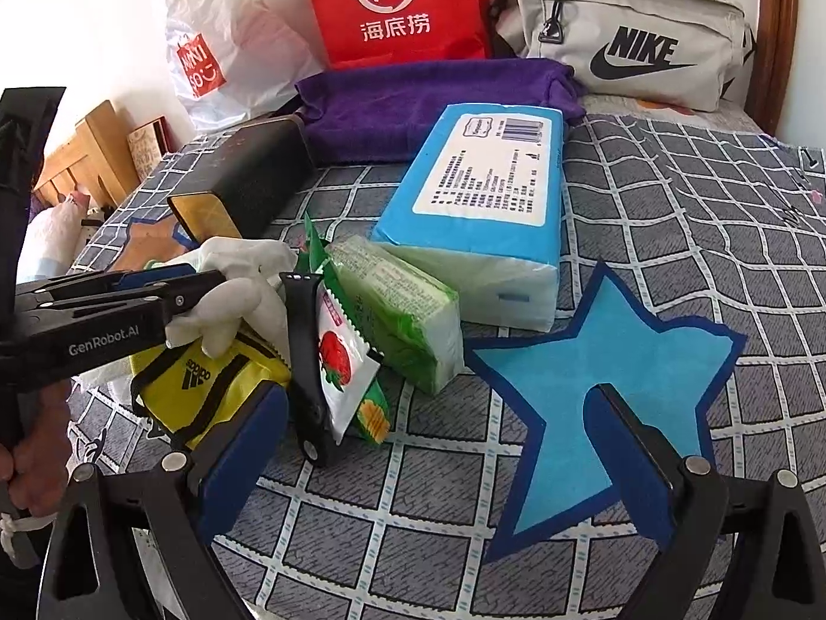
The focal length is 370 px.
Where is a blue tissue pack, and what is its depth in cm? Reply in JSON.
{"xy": [473, 213], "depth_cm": 17.1}
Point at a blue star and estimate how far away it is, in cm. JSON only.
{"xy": [668, 370], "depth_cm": 15.3}
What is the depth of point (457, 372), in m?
0.174
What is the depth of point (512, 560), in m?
0.113
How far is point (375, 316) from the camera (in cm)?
15.2
